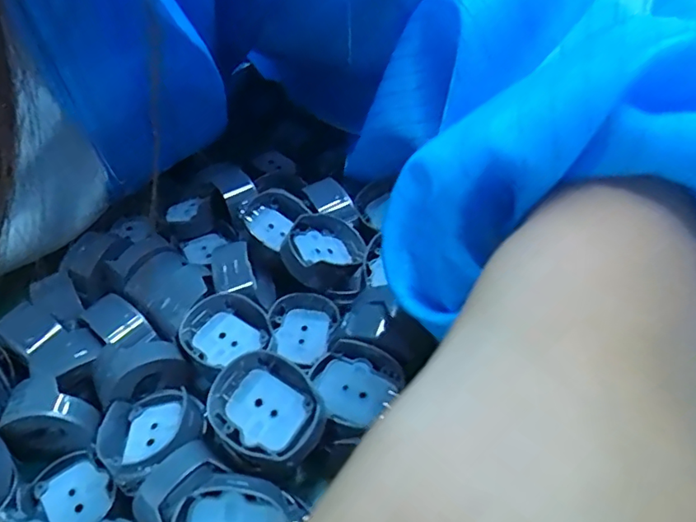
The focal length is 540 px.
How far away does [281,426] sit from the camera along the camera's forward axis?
0.444 feet

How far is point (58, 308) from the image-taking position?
0.17m

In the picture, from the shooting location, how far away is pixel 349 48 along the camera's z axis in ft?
0.62

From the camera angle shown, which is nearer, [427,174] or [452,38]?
[427,174]

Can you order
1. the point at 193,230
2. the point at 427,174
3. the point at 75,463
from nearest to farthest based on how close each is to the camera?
the point at 427,174, the point at 75,463, the point at 193,230

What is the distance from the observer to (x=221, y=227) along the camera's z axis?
21.4cm

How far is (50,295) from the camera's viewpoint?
170 millimetres

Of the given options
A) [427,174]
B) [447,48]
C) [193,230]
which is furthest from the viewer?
[193,230]

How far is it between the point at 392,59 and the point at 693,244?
0.387 feet

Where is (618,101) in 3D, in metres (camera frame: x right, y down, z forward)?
(0.046, -0.027, 0.097)

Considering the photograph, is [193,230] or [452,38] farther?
[193,230]

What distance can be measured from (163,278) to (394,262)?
90 mm

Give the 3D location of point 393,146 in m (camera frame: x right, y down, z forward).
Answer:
(0.016, -0.042, 0.199)

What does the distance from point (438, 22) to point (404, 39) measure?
0.02 m

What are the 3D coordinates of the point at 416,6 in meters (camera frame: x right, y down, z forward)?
(0.022, -0.083, 0.181)

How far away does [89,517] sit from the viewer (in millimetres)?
142

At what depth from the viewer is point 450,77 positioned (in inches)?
6.81

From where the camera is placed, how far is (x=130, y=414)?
15.3 centimetres

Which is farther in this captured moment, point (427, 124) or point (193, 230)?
point (193, 230)

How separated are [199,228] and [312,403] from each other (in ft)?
0.34

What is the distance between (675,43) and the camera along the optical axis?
3.79 inches
